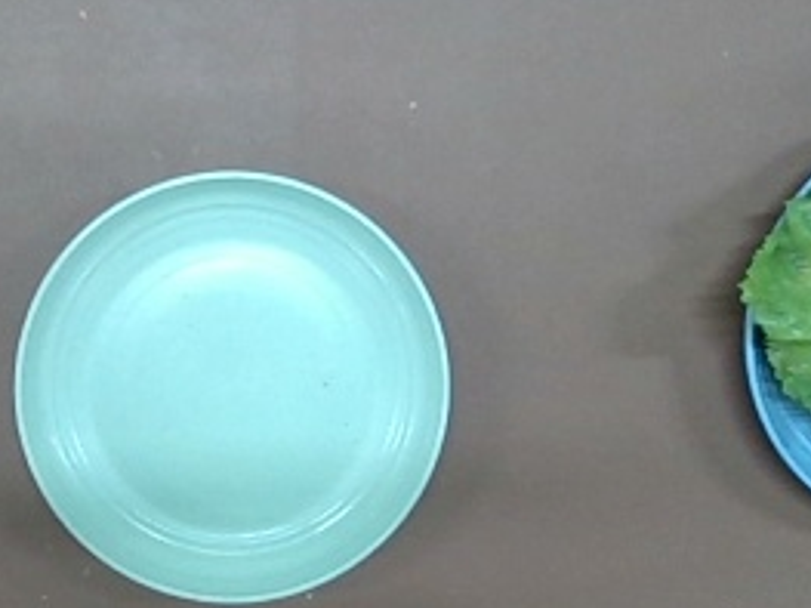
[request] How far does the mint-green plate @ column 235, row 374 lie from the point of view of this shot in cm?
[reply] 56.7cm
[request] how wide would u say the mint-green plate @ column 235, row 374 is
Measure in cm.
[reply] 20.0cm
